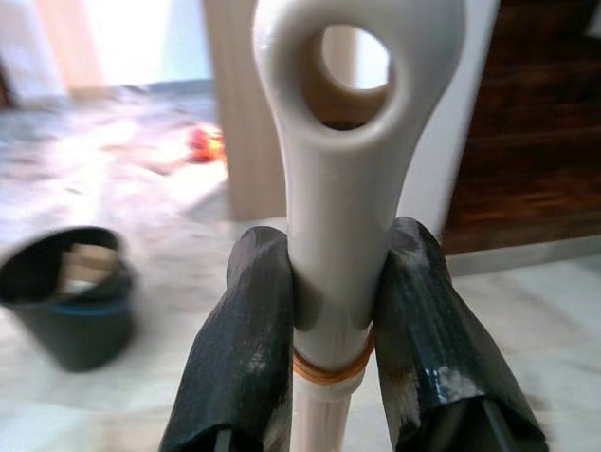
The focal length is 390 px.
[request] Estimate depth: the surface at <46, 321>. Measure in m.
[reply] 0.823 meters
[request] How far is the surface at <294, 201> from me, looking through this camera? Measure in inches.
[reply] 2.8 inches
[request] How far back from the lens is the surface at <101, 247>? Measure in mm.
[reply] 968 millimeters
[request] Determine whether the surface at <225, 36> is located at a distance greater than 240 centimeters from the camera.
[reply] No
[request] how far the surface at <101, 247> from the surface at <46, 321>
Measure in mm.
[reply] 212 millimeters
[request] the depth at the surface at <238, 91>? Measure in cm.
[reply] 115.9 centimeters
